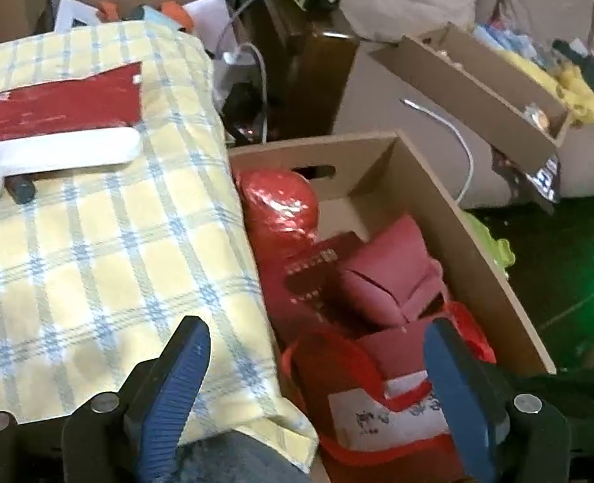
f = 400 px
The spot at pixel column 203, row 246 — depth? Its depth is about 22.3cm.
The spot at pixel column 587, row 253 — depth? Its depth is about 119.2cm.
The spot at pixel column 542, row 236 — depth? Its depth is about 117.6cm.
The spot at pixel column 393, row 360 — depth? Its depth is about 26.6cm.
The spot at pixel column 301, row 110 — depth? Its depth is about 53.0cm.
The spot at pixel column 68, row 94 — depth? Its depth is about 25.5cm.
Tell me the distance from the viewpoint to the spot at pixel column 305, row 37. Depth: 44.5cm.
Give the 3D distance separating the spot at pixel column 393, row 360 and the spot at pixel column 542, row 236. About 119.4cm, straight-line.
